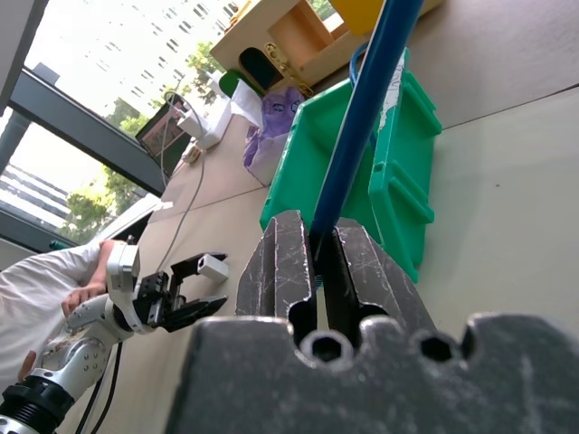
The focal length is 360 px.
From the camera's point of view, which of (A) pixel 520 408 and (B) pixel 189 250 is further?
(B) pixel 189 250

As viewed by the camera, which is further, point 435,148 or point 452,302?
point 435,148

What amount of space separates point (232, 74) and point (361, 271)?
1.715 ft

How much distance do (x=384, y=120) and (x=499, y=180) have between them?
0.093 metres

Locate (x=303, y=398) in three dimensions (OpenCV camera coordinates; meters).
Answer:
(0.002, 0.023, 0.045)

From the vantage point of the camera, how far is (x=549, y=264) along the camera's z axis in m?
0.202

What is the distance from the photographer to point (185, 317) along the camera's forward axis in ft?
1.347

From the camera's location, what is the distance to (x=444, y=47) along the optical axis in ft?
1.247

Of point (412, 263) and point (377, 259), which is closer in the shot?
point (377, 259)

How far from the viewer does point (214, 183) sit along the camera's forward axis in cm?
67.7

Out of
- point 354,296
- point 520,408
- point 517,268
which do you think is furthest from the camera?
point 517,268

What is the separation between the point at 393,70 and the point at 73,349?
1.518 ft

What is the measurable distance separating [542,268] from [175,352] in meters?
0.425

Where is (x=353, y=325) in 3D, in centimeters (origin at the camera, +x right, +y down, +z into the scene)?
(1.3, 2.0, 6.5)

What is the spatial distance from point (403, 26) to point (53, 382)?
1.525 ft

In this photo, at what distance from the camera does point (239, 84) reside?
473 millimetres

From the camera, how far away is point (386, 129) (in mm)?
244

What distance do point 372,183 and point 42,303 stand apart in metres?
1.176

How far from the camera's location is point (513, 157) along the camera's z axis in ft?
0.833

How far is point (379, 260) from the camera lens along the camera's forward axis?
75 mm

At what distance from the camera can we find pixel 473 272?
0.232 m

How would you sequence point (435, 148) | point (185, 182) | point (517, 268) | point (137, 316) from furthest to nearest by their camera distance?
point (185, 182)
point (137, 316)
point (435, 148)
point (517, 268)

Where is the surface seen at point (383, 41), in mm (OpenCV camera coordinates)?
(18, -32, 64)
